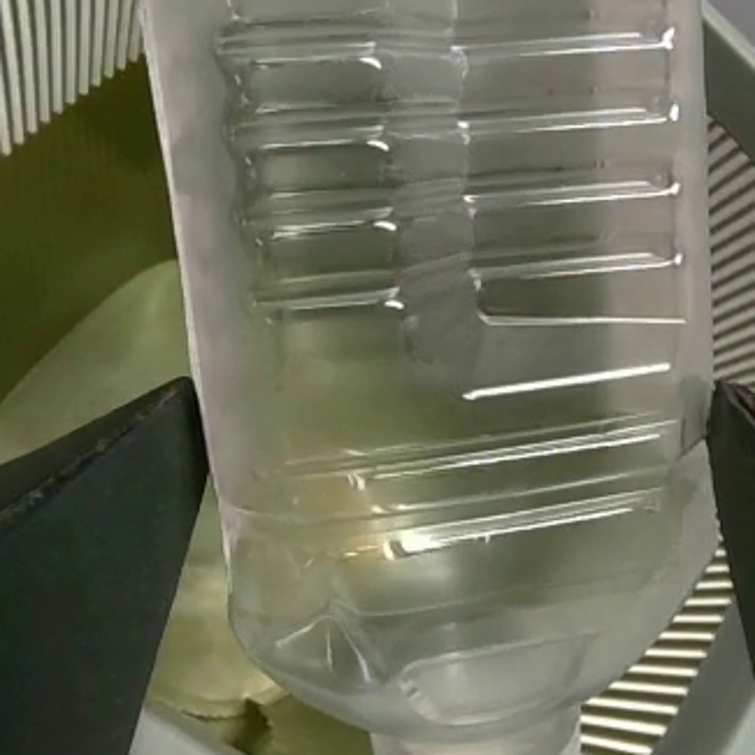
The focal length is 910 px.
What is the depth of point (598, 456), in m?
0.143
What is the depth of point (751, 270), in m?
0.304
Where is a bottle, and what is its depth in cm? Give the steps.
Location: (451, 193)
Edges: (186, 295), (708, 267)
Span in the image = √((708 - 186)² + (295 - 267)²) = 523 px
Actual span ≈ 8.0 cm
Distance from the camera = focal length · actual span / span in the image = 910 · 8.0 / 523 = 13.9 cm
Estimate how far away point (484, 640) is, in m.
0.141
